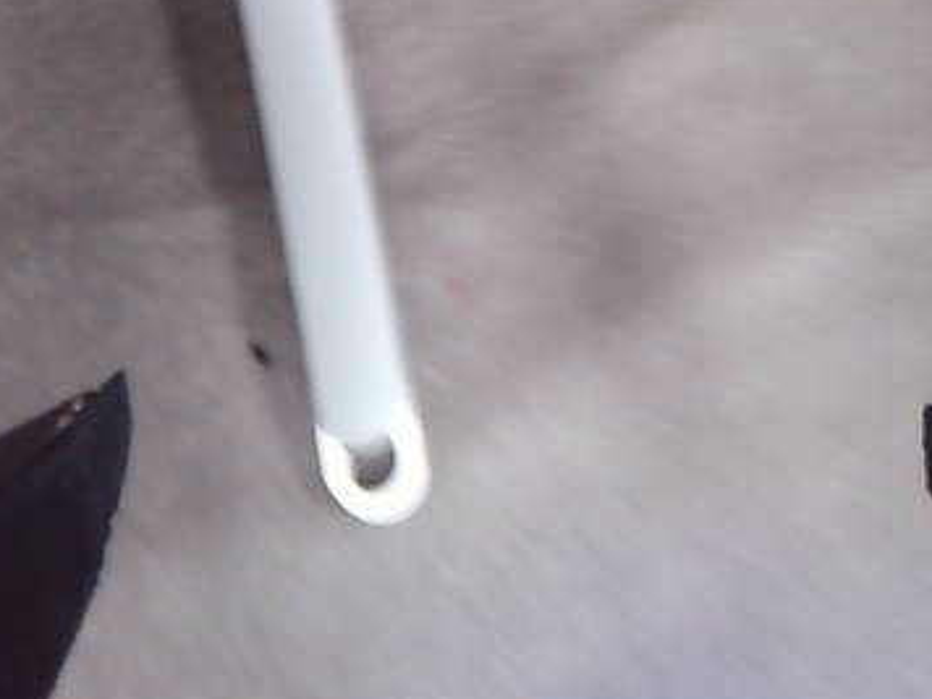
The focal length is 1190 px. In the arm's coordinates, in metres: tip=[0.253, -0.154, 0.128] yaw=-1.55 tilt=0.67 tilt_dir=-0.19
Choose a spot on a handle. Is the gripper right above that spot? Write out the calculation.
Handle: pixel (304, 150)
Going straight down, the gripper lands at: (442, 470)
Offset right in the image ≈ -0.031 m
Offset up in the image ≈ 0.065 m
Image right, in the arm's axes = (cos(yaw), sin(yaw)) = (cos(-1.55), sin(-1.55)) = (0.021, -1.000)
Image up, in the arm's axes = (-sin(yaw), cos(yaw)) = (1.000, 0.021)
Move = offset right × image right + offset up × image up = -0.031 × (0.021, -1.000) + 0.065 × (1.000, 0.021) = (0.064, 0.032) m
New position = tip + move = (0.253, -0.154) + (0.064, 0.032) = (0.317, -0.122) m
Length of the move = √(0.064² + 0.032²) = 0.072 m
Lined up (within 0.02 m)? 0.072 ≥ 0.02, so no
